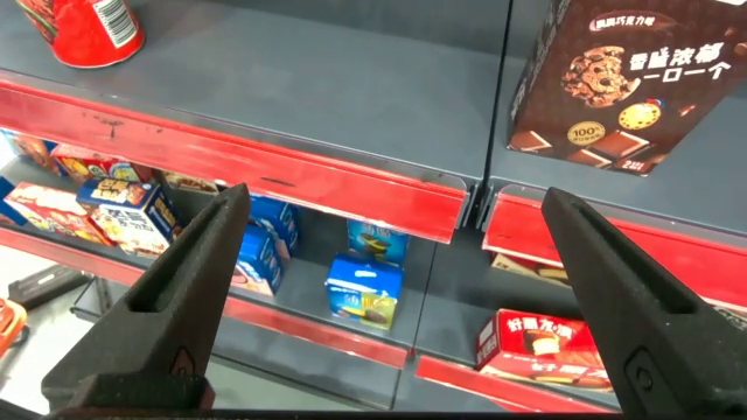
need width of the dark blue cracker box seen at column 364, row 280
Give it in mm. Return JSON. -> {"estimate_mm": 93}
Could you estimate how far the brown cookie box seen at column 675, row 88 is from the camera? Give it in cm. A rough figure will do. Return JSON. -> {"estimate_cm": 18}
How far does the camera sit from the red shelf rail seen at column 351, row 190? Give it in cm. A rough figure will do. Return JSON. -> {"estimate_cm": 25}
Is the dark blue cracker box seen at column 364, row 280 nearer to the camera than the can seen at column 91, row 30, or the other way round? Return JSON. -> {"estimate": "can"}
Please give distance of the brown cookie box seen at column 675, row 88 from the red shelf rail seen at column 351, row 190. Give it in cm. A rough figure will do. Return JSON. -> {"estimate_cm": 18}
